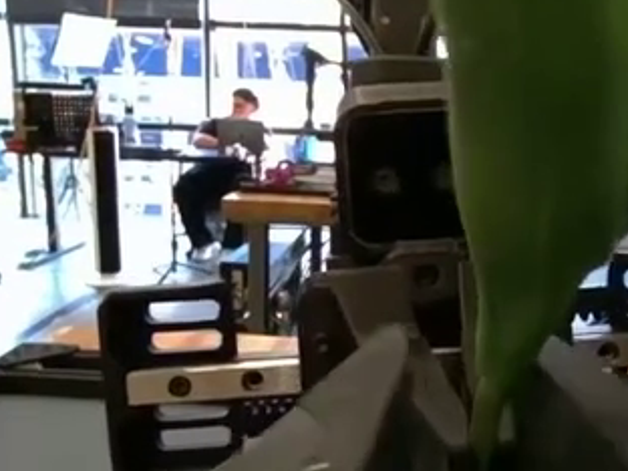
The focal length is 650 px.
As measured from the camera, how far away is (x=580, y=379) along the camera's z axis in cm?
7.8

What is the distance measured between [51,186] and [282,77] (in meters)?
1.616

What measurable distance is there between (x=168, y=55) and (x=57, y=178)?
42.18 inches

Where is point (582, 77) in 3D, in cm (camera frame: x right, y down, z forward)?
(2.8, -1.6, 6.4)

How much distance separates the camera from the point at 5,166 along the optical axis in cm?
474.2

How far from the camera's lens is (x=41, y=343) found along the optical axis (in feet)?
2.433

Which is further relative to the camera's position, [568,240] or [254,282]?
[254,282]

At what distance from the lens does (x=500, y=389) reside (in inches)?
3.59

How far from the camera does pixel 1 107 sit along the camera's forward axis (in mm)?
4749

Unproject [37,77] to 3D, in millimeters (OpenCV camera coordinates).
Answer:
(-1848, -1067, 4682)

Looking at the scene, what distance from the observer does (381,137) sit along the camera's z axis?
19.2 cm

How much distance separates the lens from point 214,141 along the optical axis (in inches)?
164.45

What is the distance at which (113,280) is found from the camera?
3.857 metres

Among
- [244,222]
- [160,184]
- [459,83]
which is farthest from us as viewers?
[160,184]

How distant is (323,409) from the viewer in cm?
7.5

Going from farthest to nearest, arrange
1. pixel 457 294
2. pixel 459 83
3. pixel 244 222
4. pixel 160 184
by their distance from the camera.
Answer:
pixel 160 184, pixel 244 222, pixel 457 294, pixel 459 83

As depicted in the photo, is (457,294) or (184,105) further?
(184,105)

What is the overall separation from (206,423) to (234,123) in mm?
4087

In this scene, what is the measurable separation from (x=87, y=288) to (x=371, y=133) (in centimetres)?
386.0

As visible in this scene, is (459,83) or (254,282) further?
(254,282)

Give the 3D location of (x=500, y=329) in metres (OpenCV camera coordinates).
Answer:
(0.025, 0.012, 0.084)

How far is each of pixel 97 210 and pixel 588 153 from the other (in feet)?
12.782

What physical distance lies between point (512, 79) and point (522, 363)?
3.9cm
